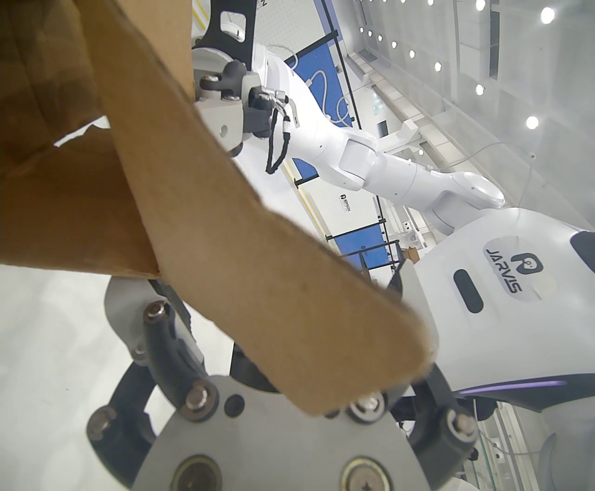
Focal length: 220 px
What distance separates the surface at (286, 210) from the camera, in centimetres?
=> around 279.1 cm
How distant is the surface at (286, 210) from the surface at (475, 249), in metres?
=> around 2.528 m
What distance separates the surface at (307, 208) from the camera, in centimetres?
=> around 363.4 cm
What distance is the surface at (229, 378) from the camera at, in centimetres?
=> around 6.2 cm
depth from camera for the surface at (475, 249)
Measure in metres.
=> around 0.325 m
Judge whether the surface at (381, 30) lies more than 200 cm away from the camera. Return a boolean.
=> true
